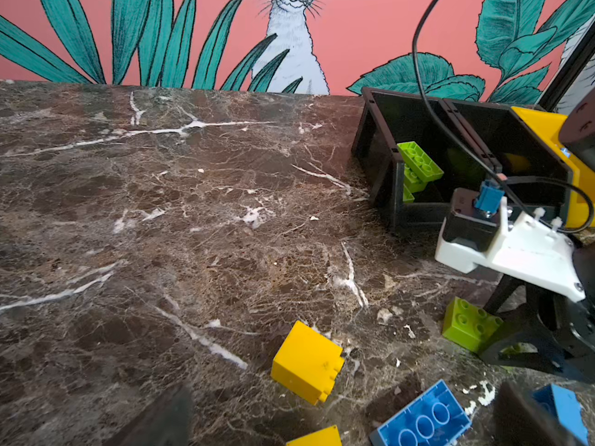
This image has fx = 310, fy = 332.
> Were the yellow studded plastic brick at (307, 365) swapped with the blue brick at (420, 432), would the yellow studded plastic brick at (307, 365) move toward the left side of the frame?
no
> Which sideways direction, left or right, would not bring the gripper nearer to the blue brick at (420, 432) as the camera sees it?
left
